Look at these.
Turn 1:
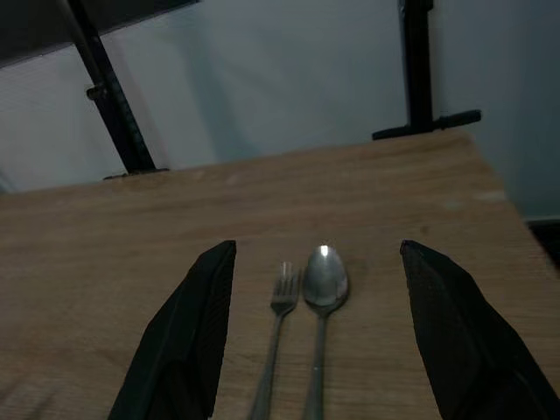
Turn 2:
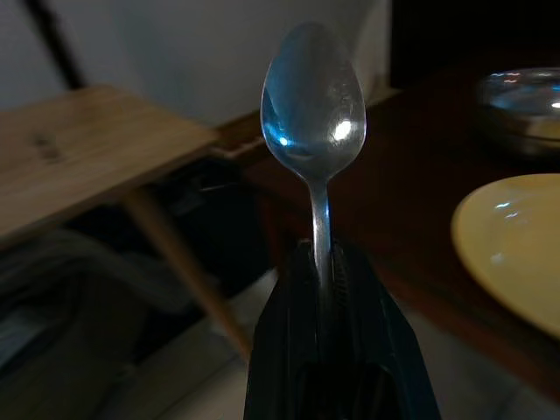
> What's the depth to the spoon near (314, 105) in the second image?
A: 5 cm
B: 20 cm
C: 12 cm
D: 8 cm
C: 12 cm
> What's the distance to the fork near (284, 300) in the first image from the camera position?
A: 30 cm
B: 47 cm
A: 30 cm
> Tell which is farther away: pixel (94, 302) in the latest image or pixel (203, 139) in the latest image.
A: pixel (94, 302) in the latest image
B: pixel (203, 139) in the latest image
A: pixel (94, 302) in the latest image
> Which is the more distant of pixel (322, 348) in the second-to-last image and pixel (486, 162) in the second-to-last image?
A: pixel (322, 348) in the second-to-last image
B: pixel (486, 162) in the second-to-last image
B: pixel (486, 162) in the second-to-last image
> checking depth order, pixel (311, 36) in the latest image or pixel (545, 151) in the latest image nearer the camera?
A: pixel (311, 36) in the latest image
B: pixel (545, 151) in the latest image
A: pixel (311, 36) in the latest image
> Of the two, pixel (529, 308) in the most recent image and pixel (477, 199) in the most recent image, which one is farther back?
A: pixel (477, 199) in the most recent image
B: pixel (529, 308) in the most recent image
A: pixel (477, 199) in the most recent image
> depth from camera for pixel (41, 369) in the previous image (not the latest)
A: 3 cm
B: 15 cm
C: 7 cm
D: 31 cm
D: 31 cm
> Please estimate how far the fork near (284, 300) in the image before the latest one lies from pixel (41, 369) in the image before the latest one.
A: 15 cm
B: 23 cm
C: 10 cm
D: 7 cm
B: 23 cm
